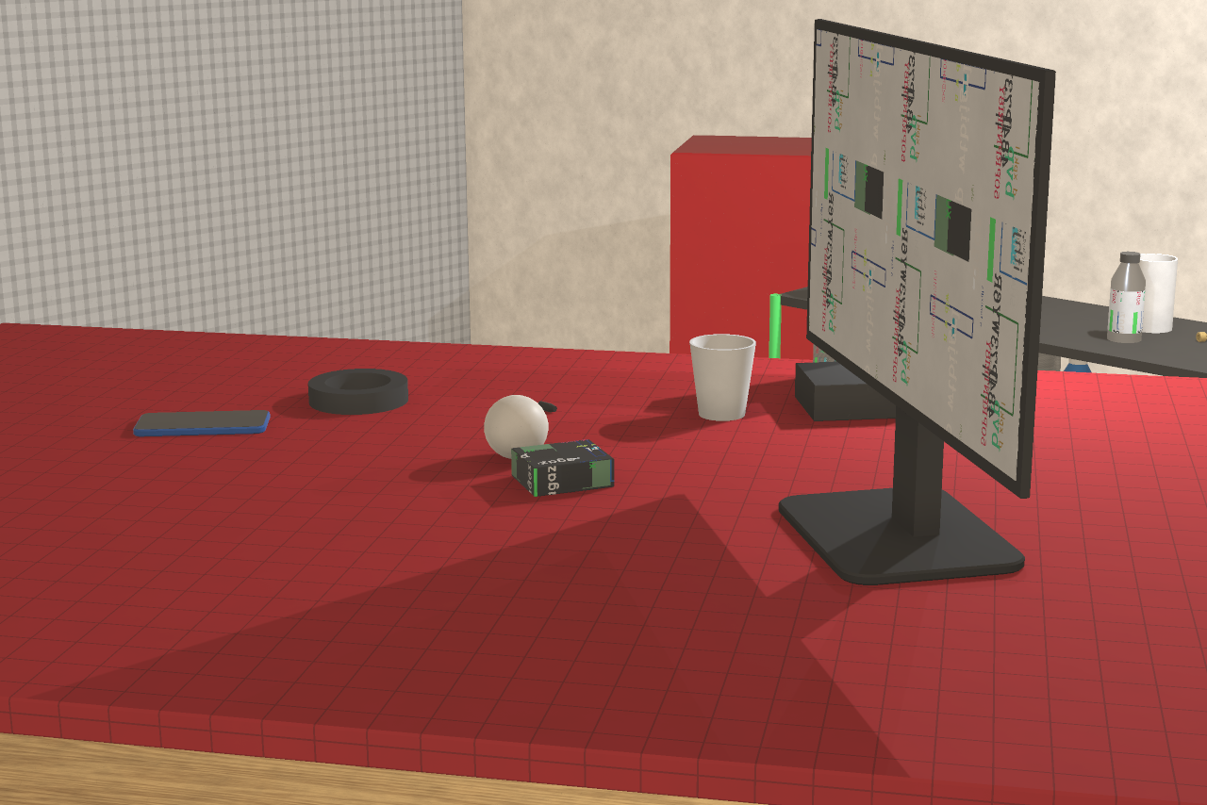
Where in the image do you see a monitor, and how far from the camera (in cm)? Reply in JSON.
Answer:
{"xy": [927, 287], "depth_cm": 156.3}

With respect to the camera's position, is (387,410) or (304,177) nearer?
(387,410)

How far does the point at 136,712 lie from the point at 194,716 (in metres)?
0.045

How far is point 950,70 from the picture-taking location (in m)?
1.485

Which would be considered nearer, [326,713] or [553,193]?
[326,713]

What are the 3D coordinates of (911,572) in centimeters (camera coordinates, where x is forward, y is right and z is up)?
(157.7, 26.3, -14.5)

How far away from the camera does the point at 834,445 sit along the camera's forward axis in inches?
77.25

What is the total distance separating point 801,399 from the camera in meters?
2.105

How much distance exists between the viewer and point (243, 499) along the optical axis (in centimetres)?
180.1

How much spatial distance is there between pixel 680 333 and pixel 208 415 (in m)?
2.395

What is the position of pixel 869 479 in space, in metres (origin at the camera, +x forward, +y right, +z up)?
(1.851, 0.267, -0.077)

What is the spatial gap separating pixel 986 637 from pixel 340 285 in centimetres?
427.0

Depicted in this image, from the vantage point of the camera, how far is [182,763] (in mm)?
3175

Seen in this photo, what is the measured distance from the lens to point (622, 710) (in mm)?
1340

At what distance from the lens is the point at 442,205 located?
19.029 feet

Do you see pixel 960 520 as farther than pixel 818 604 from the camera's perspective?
Yes

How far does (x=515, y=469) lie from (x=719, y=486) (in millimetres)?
205

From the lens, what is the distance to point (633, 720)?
1.323 metres
